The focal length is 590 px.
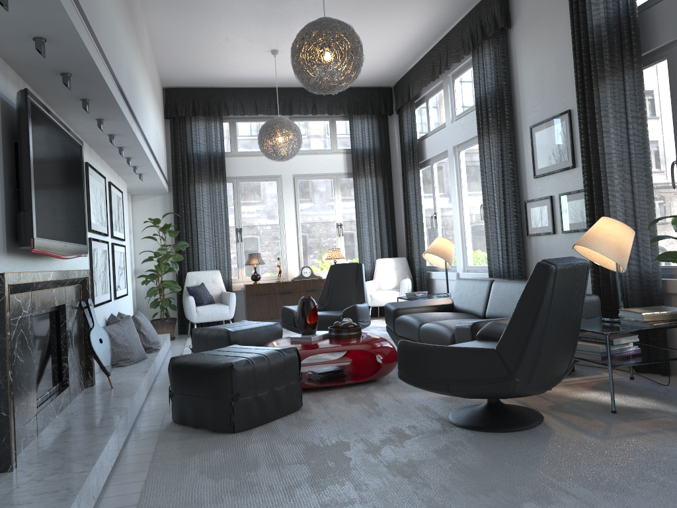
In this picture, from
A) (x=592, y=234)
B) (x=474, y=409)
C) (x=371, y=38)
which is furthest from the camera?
(x=371, y=38)

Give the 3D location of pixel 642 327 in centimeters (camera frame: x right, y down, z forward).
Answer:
(161, 52, 311)

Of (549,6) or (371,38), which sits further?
(371,38)

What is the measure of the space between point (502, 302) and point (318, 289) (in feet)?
12.0

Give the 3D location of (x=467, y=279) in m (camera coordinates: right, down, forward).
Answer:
(1.13, 0.43, 5.12)

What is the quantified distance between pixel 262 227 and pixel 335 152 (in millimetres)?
1503

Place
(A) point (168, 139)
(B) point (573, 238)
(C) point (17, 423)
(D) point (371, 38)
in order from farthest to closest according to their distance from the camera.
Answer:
(A) point (168, 139) > (D) point (371, 38) > (B) point (573, 238) > (C) point (17, 423)

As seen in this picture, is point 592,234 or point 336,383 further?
point 336,383

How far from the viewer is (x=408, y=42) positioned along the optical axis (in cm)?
679

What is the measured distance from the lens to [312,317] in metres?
4.39

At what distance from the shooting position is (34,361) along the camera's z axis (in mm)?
2750

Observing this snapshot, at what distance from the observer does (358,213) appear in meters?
8.28

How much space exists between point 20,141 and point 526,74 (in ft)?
13.7

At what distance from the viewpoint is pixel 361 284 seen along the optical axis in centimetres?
593

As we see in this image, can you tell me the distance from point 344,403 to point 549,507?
1714mm

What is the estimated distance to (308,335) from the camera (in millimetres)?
4271

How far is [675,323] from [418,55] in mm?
4958

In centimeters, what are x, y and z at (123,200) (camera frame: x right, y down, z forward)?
(-233, -33, 637)

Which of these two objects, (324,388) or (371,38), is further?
(371,38)

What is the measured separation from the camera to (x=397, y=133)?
8.64 metres

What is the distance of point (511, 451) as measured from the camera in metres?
2.53

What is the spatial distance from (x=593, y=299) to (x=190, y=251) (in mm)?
5367

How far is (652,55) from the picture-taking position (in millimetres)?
3839
